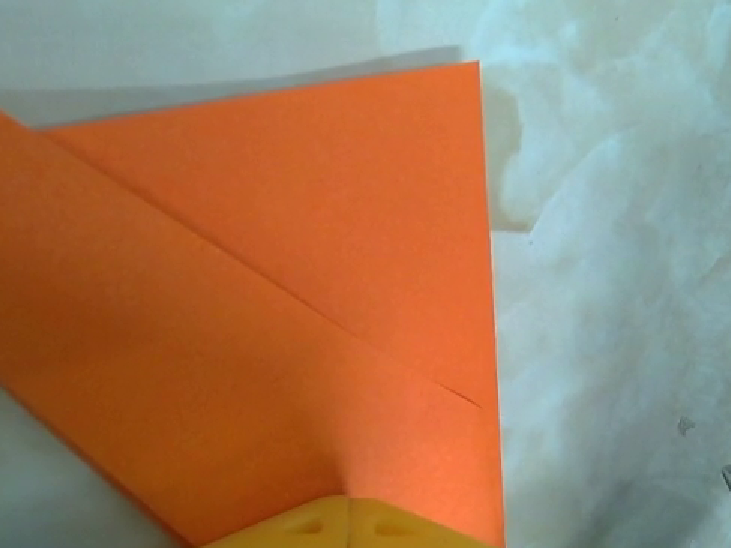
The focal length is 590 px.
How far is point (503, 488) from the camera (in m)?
0.122
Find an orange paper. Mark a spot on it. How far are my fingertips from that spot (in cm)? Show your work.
Where the fingertips would meet: at (349, 527), depth ~ 9.4 cm
Orange paper: at (231, 295), depth ~ 7.4 cm
Forward = object depth - fingertip depth = 7.4 - 9.4 = -2.0 cm
Right of the fingertips ~ -1.5 cm
Down from the fingertips ~ -3.6 cm
Total distance = sqrt(forward**2 + right**2 + down**2) = sqrt((-2.0)**2 + (-1.5)**2 + (-3.6)**2) = 4.4 cm
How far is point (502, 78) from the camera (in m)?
0.096
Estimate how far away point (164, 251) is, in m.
0.067
